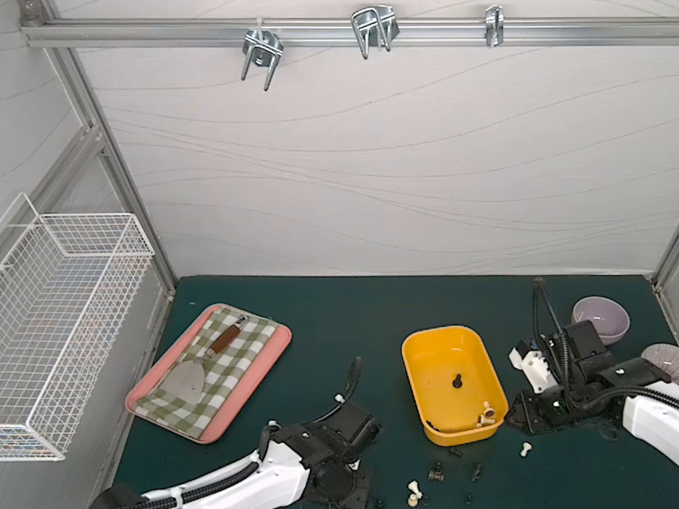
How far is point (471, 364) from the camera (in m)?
1.084
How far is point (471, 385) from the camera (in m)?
1.046
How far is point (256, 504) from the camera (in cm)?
53.9
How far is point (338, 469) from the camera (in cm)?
63.7
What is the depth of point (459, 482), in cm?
91.5
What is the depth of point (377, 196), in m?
1.110
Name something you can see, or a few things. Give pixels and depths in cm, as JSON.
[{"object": "pink tray", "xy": [277, 344], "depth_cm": 110.9}, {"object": "yellow plastic storage box", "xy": [459, 395], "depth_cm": 104.2}, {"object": "purple bowl upright", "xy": [609, 321], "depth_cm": 112.0}]
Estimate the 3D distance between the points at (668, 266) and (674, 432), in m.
0.800
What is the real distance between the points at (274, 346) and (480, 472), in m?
0.498
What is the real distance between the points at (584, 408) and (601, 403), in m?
0.020
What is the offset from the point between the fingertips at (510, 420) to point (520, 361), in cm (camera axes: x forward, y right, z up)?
-4.7, 0.5, 10.0
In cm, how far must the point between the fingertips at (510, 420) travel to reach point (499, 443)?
12.0
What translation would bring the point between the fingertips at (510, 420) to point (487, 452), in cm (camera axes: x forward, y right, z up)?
9.7, -2.1, -7.6
